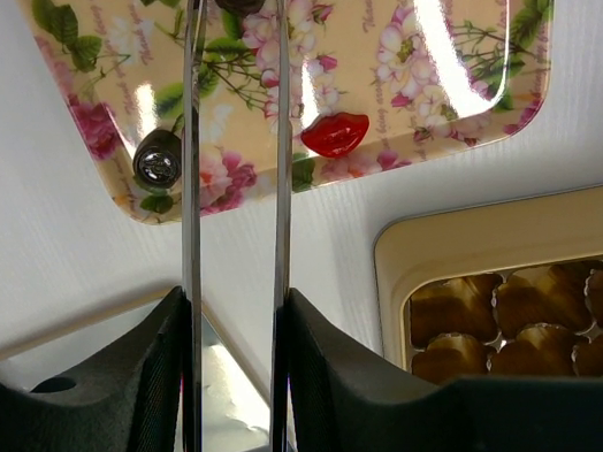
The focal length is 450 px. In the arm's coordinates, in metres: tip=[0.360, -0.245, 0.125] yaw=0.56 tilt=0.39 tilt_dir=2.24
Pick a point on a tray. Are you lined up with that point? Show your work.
Tray: pixel (447, 68)
Going straight down, the gripper lands at: (244, 193)
Offset right in the picture ≈ 0.094 m
Offset up in the picture ≈ 0.061 m
Picture right, in the arm's axes = (cos(yaw), sin(yaw)) = (cos(0.56), sin(0.56)) = (0.847, 0.531)
Picture up, in the arm's axes = (-sin(yaw), cos(yaw)) = (-0.531, 0.847)
Move = offset right · picture right + offset up · picture up = 0.094 · (0.847, 0.531) + 0.061 · (-0.531, 0.847) = (0.047, 0.102) m
New position = tip + move = (0.360, -0.245) + (0.047, 0.102) = (0.407, -0.143) m
Distance to move = √(0.047² + 0.102²) = 0.112 m
Lined up (within 0.02 m)? 0.112 ≥ 0.02, so no
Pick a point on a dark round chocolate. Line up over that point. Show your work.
Dark round chocolate: pixel (158, 158)
Going straight down, the gripper lands at: (244, 193)
Offset right in the picture ≈ -0.043 m
Offset up in the picture ≈ 0.019 m
Picture right, in the arm's axes = (cos(yaw), sin(yaw)) = (cos(0.56), sin(0.56)) = (0.847, 0.531)
Picture up, in the arm's axes = (-sin(yaw), cos(yaw)) = (-0.531, 0.847)
Move = offset right · picture right + offset up · picture up = -0.043 · (0.847, 0.531) + 0.019 · (-0.531, 0.847) = (-0.047, -0.007) m
New position = tip + move = (0.360, -0.245) + (-0.047, -0.007) = (0.313, -0.252) m
Distance to move = √((-0.047)² + (-0.007)²) = 0.048 m
Lined up to begin with (within 0.02 m)? 0.048 ≥ 0.02, so no
